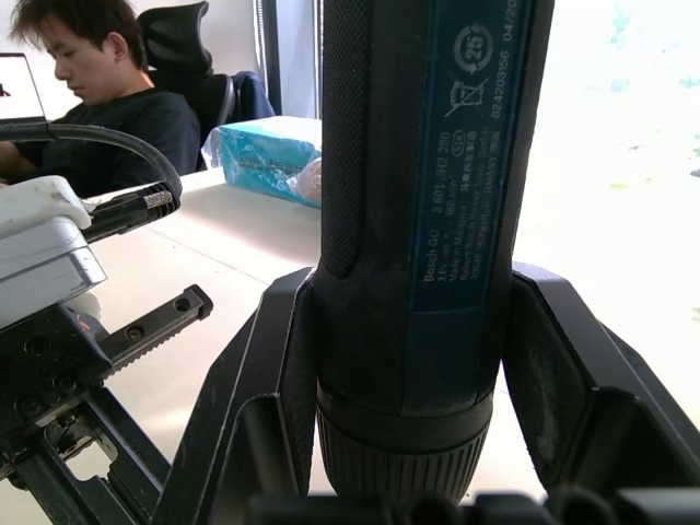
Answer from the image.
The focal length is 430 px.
Operator: Say the depth of the spot at pixel [396, 278].
A) 0.164 m
B) 0.106 m
C) 0.256 m
D) 0.068 m
Robot: D
Operator: Figure out whether the spot at pixel [242, 146] or the spot at pixel [175, 303] is nearer the camera.
A) the spot at pixel [175, 303]
B) the spot at pixel [242, 146]
Robot: A
Operator: How far from the spot at pixel [384, 398] is the spot at pixel [545, 454]?
A) 0.016 m
B) 0.010 m
C) 0.027 m
D) 0.046 m
Robot: C
